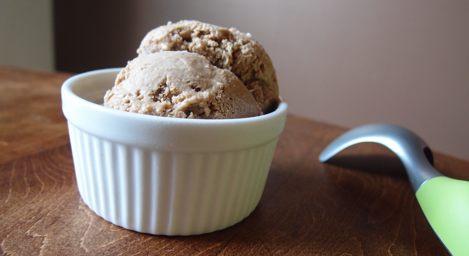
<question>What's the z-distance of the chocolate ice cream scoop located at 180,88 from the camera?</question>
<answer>~171 millimetres</answer>
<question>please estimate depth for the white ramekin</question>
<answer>~161 millimetres</answer>
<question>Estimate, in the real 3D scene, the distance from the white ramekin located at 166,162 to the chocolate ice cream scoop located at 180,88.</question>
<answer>~31 millimetres</answer>
